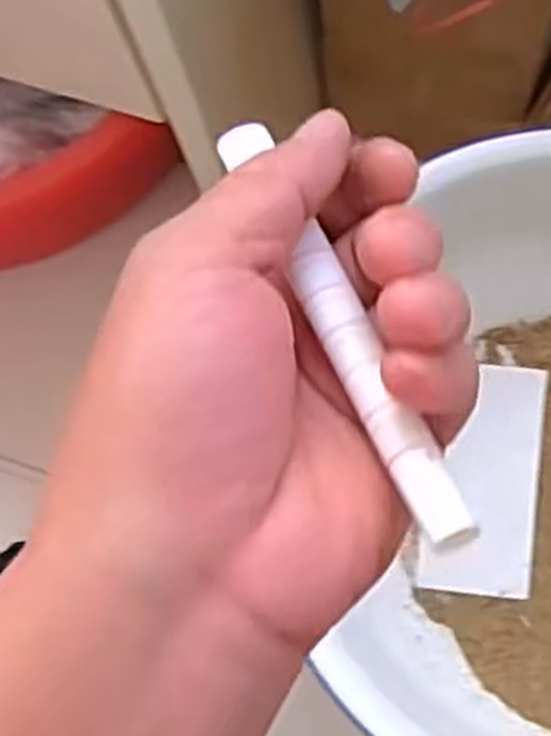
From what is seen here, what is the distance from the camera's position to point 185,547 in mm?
221

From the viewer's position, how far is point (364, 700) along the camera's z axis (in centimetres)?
47.0

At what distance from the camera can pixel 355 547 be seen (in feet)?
0.786

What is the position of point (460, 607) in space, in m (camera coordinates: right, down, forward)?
(0.104, 0.133, 0.572)

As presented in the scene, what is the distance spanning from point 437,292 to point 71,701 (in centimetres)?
11.6

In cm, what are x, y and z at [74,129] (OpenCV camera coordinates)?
(-14.4, -17.3, 74.9)

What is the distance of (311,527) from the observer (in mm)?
234

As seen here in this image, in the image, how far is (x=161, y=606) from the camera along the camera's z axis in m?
0.221

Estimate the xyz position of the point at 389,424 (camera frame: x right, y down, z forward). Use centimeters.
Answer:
(2.8, 1.3, 24.5)

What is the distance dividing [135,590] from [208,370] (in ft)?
0.158

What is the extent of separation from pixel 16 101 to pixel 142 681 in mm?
578

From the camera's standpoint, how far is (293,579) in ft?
0.752

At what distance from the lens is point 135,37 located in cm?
58.7

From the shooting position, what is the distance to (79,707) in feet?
0.716

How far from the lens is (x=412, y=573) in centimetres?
58.0

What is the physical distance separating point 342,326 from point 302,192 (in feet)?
0.117
